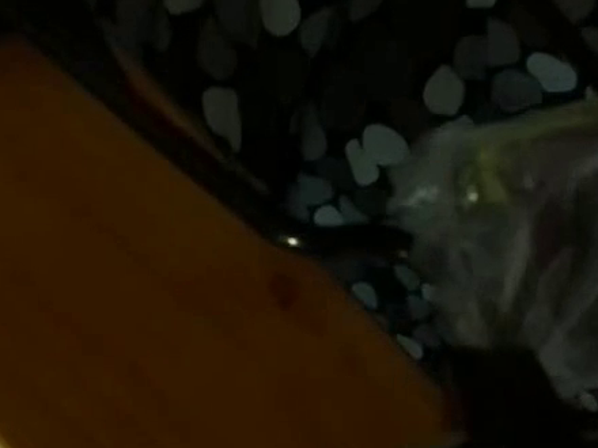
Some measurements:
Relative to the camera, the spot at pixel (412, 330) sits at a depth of 126.1 cm.
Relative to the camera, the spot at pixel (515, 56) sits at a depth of 94.5 cm.
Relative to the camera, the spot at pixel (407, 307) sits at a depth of 124.0 cm.
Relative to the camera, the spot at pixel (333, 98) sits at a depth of 109.0 cm.
